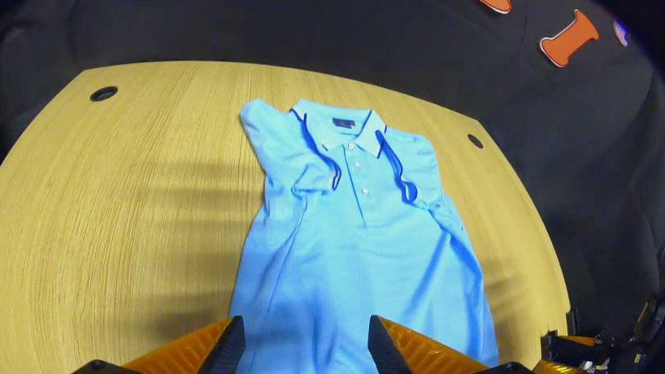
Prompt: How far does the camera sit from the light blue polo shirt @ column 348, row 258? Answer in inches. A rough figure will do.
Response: Roughly 11in from the viewpoint.

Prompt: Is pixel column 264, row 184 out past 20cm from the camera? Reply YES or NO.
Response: YES

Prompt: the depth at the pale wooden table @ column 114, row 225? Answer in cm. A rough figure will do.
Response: It's roughly 20cm from the lens.

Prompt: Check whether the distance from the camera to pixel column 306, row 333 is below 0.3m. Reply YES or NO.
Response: YES

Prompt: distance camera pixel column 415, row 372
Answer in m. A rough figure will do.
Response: Around 0.08m.

